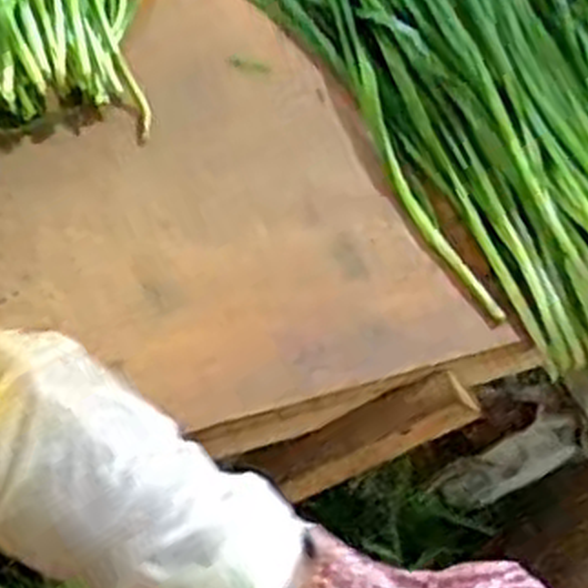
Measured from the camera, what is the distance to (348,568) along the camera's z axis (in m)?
0.288

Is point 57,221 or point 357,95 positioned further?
point 357,95

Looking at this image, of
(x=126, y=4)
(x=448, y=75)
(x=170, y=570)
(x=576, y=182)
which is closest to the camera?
(x=170, y=570)

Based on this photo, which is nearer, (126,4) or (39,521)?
(39,521)

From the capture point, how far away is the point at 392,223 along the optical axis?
52.3cm

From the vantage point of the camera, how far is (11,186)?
1.686 feet

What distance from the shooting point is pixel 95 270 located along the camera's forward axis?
1.598ft

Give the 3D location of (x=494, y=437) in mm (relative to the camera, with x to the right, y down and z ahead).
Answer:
(163, 118, 842)

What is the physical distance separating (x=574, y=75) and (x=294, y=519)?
1.061ft

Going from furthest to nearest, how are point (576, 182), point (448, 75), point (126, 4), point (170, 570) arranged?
point (126, 4)
point (448, 75)
point (576, 182)
point (170, 570)

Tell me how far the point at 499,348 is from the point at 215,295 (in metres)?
0.135

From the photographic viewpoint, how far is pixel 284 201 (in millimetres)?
522

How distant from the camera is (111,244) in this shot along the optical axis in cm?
49.8

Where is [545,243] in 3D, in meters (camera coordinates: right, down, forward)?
(0.118, -0.024, 0.486)

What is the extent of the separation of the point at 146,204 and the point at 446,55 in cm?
17.9

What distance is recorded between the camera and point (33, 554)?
274 millimetres

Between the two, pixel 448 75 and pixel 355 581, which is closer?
pixel 355 581

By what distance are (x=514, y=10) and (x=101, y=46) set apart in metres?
0.227

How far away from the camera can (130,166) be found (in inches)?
20.88

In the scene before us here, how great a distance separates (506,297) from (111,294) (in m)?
0.188

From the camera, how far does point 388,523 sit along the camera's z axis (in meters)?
0.784

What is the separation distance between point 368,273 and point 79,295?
141 millimetres

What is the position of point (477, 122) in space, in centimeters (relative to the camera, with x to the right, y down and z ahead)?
(9.3, -8.7, 52.2)
